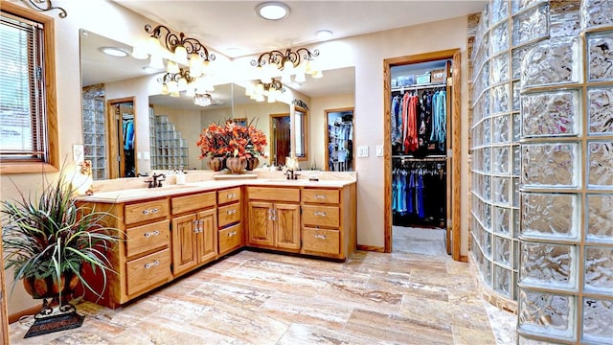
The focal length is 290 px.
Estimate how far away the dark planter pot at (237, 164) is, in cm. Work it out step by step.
Endpoints: (226, 165), (247, 165)
True span ≈ 26.3 cm
Span in the image = 247 − 226 = 21 px
Depth = focal length × true span ÷ span in the image = 290 × 26.3 ÷ 21 = 363.2 cm
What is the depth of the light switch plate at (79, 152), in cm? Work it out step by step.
Endpoints: (77, 144), (78, 163)
True span ≈ 15.3 cm
Span in the image = √((78 − 77)² + (163 − 144)²) = 19 px
Depth = focal length × true span ÷ span in the image = 290 × 15.3 ÷ 19 = 233.5 cm
